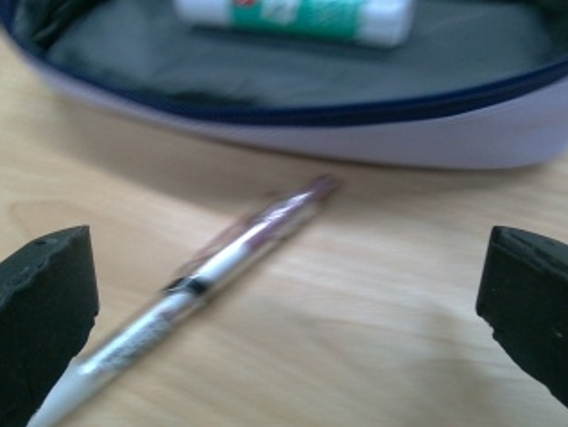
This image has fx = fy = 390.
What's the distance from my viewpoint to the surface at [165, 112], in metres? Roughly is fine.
0.12 metres.
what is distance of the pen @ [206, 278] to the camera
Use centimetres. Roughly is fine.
12 centimetres.
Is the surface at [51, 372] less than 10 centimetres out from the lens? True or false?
True.
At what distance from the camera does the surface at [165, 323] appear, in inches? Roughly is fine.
5 inches.
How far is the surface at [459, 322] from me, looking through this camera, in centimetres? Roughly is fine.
11 centimetres.
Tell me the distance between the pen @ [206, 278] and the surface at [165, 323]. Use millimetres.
19 millimetres.
